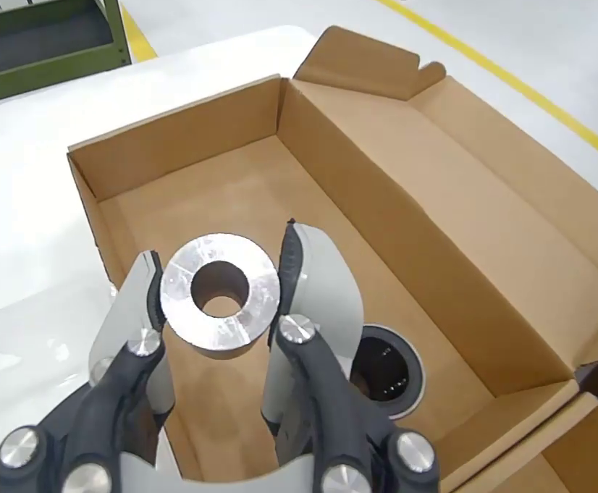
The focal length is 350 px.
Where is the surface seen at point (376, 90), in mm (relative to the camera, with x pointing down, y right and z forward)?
(-175, 86, 409)

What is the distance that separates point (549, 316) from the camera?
0.756 feet

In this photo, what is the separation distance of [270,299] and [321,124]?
0.792 feet

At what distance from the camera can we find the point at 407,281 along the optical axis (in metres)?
0.291

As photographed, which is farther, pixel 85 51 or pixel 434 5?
pixel 434 5

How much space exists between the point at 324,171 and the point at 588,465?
273mm

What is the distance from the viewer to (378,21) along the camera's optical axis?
5.818 ft

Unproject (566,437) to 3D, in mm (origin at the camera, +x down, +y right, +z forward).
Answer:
(116, 162, 223)

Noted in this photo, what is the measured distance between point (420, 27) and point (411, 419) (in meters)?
1.997

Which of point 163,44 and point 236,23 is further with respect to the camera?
point 236,23

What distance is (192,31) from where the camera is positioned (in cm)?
159.5

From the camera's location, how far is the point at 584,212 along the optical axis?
370 mm

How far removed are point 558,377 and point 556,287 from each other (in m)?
0.076

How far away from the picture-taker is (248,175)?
1.119 ft

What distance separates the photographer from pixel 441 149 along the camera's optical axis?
375mm

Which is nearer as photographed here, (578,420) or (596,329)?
(578,420)

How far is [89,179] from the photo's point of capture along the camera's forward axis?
0.918 feet
